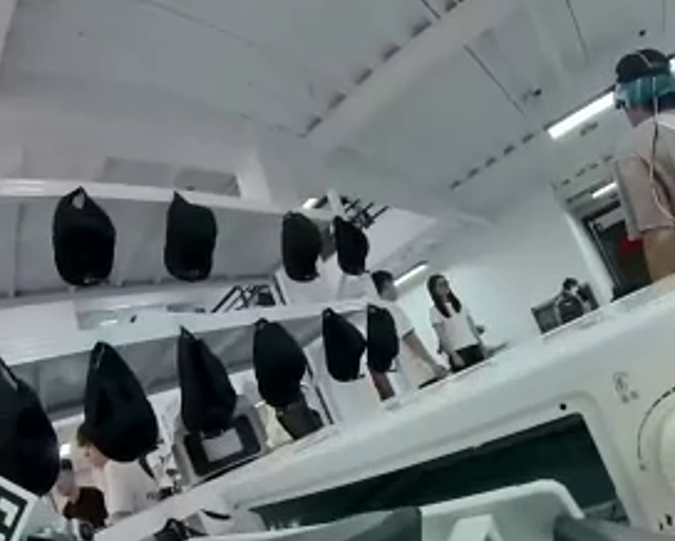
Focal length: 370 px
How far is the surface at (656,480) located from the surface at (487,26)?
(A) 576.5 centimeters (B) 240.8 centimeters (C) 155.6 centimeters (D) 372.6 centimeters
(B) 240.8 centimeters
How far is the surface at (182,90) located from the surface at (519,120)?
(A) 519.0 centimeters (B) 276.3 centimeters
(B) 276.3 centimeters
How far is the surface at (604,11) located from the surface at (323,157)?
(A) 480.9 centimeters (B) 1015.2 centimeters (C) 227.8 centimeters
(C) 227.8 centimeters
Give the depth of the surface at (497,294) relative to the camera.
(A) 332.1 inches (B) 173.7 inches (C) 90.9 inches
(B) 173.7 inches
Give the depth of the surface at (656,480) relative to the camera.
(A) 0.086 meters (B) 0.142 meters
(A) 0.086 meters
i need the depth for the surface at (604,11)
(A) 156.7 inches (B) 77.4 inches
(B) 77.4 inches
